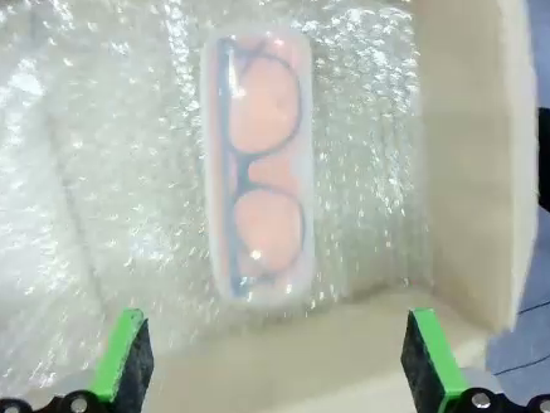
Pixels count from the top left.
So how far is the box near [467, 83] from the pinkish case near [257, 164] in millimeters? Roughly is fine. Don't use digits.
One hundred twenty-three millimetres.
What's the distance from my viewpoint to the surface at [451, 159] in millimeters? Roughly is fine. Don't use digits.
Two hundred fifty millimetres.
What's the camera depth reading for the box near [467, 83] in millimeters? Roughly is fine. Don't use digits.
Two hundred twenty-one millimetres.
